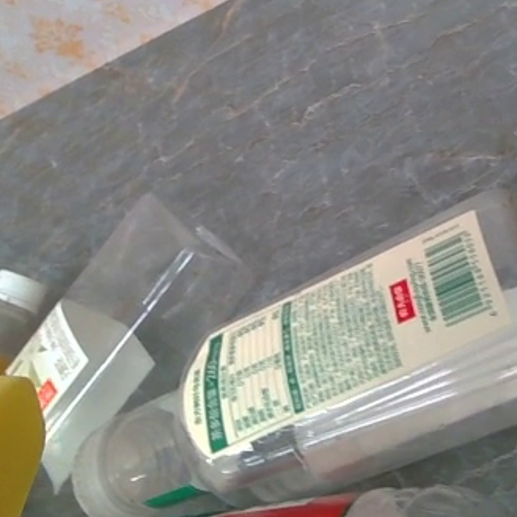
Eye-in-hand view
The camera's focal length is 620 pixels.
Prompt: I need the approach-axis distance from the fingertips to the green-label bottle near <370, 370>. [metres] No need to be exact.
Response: around 0.06 metres

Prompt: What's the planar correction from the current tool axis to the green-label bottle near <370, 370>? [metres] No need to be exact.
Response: 0.01 metres right / 0.05 metres down

